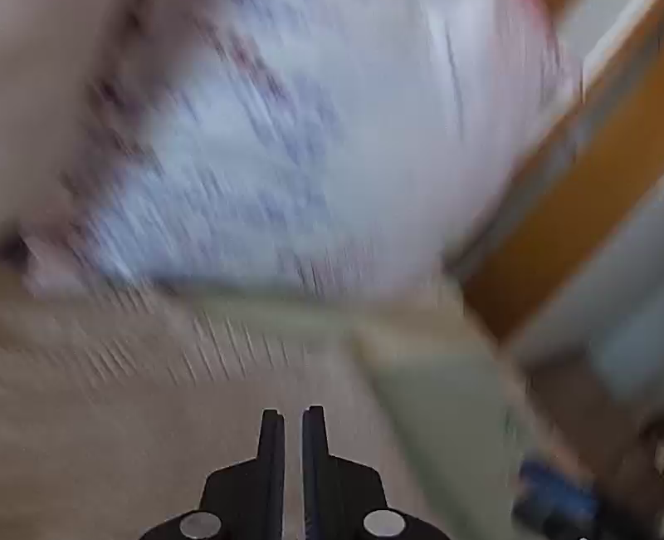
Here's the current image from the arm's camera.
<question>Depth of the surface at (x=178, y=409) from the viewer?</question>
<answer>0.257 meters, roughly.</answer>
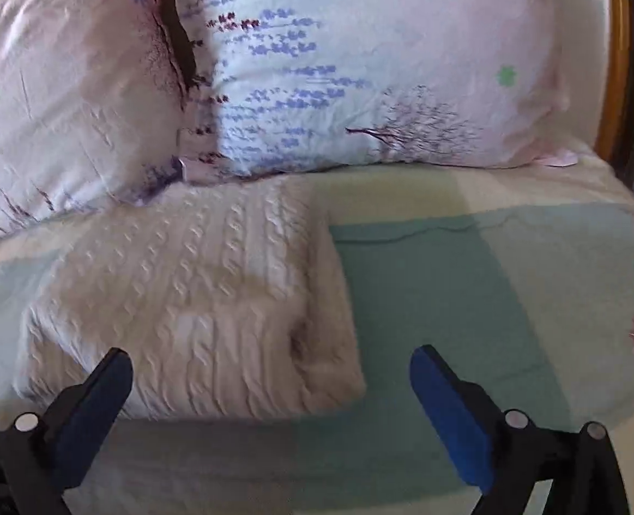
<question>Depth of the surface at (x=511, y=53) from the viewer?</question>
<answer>0.247 meters, roughly.</answer>
